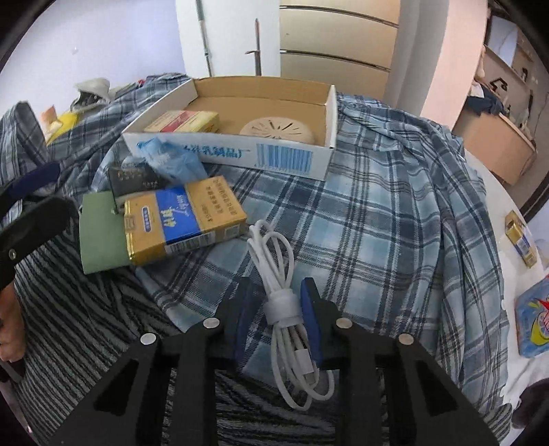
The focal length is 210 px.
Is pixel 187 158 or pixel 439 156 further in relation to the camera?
pixel 439 156

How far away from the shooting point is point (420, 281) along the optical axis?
0.120 m

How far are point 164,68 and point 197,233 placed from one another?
3.523 meters

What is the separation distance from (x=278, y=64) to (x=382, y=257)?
158.5 centimetres

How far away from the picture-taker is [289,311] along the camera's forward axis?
0.346 feet

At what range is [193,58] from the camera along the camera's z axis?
1.205 metres

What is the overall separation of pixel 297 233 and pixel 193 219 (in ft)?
0.257

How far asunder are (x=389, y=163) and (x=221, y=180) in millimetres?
188

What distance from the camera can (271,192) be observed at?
0.613ft

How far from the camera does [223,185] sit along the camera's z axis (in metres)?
0.164

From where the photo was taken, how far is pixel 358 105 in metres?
0.295

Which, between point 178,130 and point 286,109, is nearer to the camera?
point 178,130

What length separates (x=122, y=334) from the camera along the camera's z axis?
0.300 feet

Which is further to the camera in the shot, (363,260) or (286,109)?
(286,109)

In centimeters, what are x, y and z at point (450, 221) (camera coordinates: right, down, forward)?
(17.0, -0.7, 15.0)

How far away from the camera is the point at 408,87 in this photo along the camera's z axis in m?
0.934

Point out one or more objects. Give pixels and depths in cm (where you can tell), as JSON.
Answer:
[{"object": "green pouch", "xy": [100, 237], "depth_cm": 12.1}, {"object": "yellow-blue pack", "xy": [185, 220], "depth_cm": 13.6}, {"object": "bundled white cable", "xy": [275, 268]}, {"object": "cardboard box", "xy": [323, 113]}, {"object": "red-gold pack", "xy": [182, 122], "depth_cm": 21.8}, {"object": "plaid cloth", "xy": [395, 192], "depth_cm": 18.9}]

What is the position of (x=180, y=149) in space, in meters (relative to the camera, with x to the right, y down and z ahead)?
(-0.086, -0.074, 0.171)
